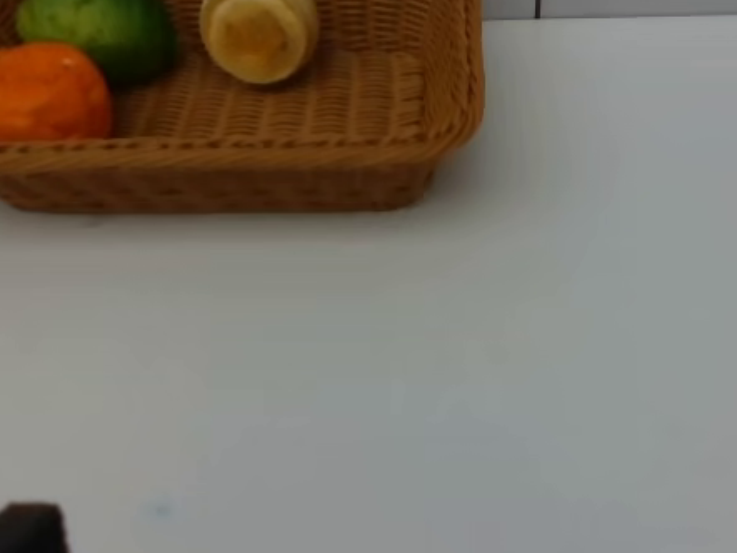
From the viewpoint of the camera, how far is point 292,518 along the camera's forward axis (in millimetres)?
427

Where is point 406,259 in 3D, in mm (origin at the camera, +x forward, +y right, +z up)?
(529, 20, 9)

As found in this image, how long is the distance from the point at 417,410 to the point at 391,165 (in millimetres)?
121

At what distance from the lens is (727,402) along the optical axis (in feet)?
1.480

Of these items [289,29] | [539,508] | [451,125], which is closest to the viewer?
[539,508]

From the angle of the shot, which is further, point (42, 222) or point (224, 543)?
point (42, 222)

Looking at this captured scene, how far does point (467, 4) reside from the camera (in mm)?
586

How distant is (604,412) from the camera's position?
0.452 meters

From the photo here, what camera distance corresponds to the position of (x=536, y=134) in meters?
0.594

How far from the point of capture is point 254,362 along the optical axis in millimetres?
488

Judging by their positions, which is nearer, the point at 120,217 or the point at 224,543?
the point at 224,543

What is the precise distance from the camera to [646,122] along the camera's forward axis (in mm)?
594

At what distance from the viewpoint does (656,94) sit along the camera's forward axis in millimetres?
613

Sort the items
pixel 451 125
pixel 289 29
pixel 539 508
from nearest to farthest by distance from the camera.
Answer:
pixel 539 508
pixel 451 125
pixel 289 29

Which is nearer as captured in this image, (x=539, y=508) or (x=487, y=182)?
(x=539, y=508)

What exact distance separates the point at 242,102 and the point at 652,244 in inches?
10.28

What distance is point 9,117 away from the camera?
20.85 inches

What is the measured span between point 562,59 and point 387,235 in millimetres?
194

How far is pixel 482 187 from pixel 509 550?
225 millimetres

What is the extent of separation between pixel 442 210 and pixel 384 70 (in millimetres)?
128

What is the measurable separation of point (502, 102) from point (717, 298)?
0.194 meters

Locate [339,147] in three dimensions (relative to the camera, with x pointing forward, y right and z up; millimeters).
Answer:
(491, -14, 63)

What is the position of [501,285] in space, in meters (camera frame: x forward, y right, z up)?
(0.511, 0.068, -0.005)
